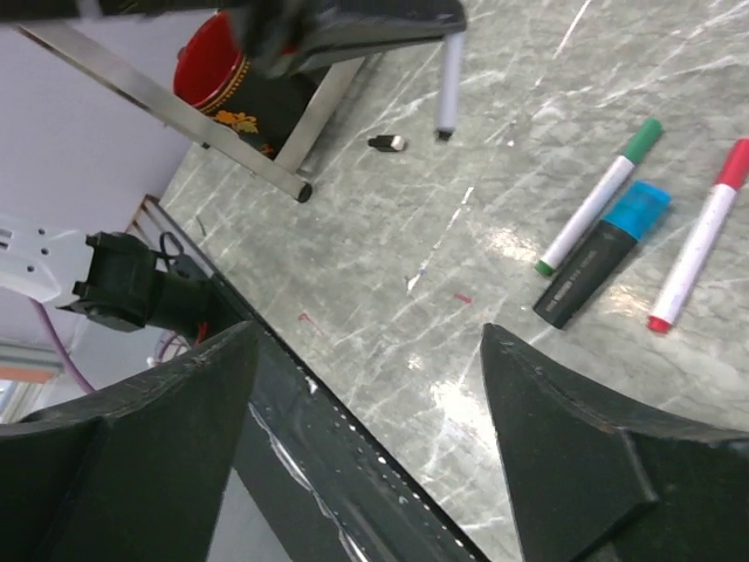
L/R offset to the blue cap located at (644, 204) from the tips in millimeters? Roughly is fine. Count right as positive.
165
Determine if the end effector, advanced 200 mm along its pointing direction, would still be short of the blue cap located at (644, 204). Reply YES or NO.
NO
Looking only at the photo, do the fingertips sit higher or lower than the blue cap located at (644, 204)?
lower
